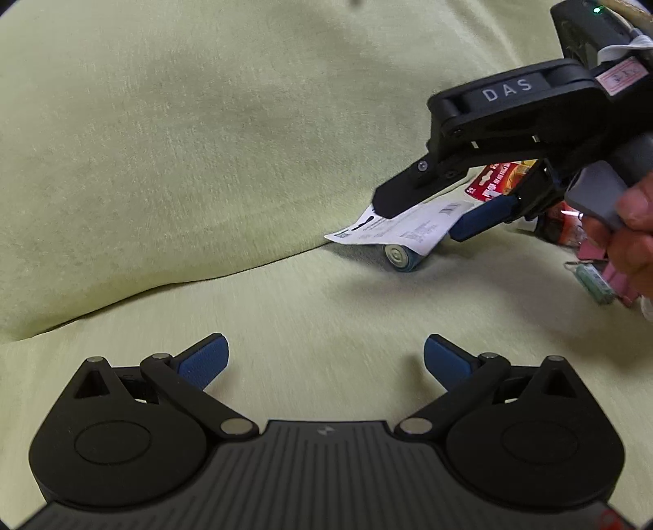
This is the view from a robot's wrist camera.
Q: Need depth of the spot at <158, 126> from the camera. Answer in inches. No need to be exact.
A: 8 inches
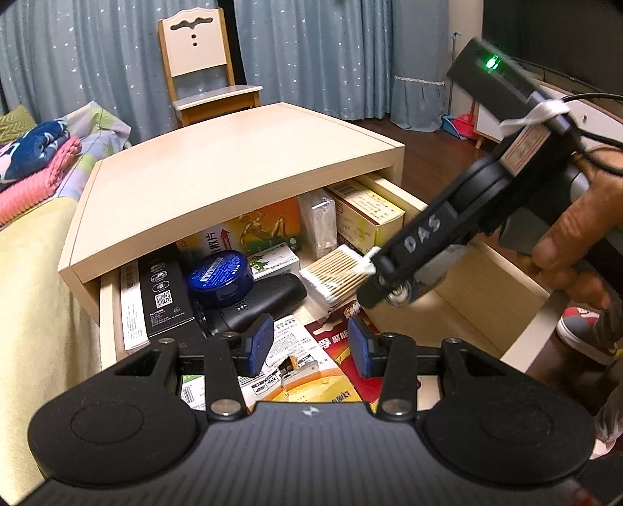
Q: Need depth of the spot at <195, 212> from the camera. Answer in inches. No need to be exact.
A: 10 inches
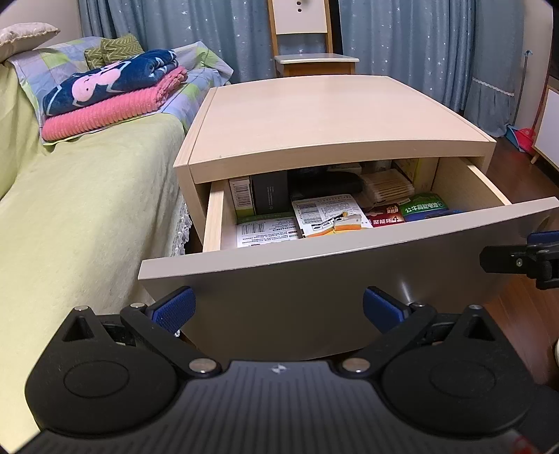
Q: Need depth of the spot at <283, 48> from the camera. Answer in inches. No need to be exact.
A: 56 inches
